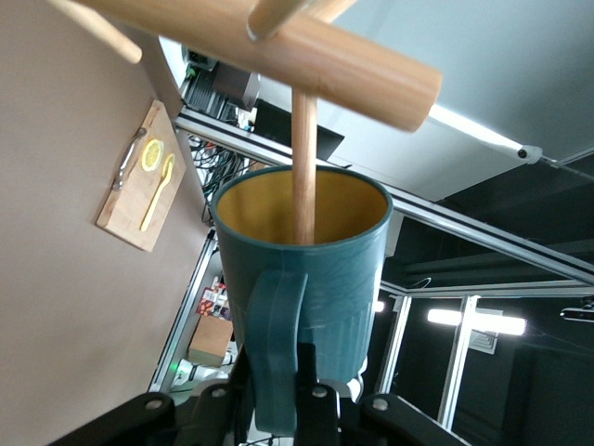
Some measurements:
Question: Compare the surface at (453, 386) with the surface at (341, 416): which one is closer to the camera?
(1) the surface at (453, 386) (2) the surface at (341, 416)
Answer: 2

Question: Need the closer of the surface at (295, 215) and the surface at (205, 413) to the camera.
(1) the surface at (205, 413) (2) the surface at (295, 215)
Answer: 1

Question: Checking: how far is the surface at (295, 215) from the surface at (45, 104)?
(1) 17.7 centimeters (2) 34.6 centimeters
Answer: 2

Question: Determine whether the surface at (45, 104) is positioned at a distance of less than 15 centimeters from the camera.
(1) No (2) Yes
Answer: 1

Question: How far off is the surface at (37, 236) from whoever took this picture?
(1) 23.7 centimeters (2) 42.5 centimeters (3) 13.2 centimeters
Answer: 2

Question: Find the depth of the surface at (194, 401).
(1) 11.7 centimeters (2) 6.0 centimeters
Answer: 1

